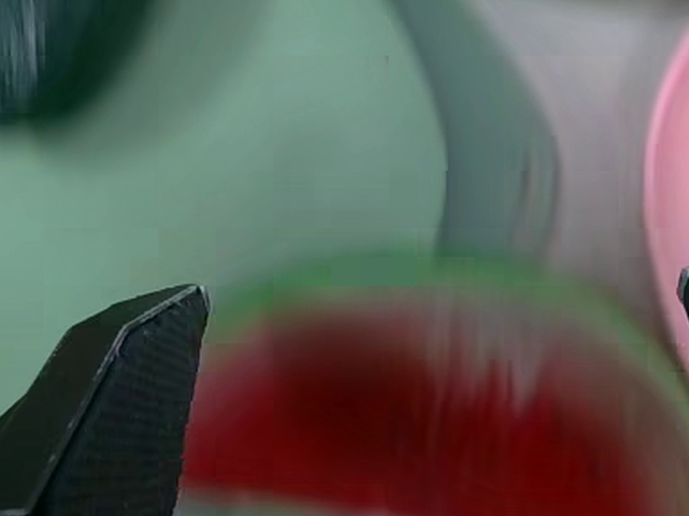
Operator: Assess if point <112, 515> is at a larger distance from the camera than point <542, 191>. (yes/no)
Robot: no
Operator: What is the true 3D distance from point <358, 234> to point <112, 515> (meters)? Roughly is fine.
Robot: 0.12
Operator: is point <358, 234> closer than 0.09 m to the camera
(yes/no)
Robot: no
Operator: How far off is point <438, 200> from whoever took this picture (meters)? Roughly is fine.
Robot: 0.19
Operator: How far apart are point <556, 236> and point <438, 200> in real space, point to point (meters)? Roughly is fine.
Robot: 0.03
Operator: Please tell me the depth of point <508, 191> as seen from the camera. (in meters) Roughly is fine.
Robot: 0.19
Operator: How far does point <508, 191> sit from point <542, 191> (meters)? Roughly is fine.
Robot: 0.01
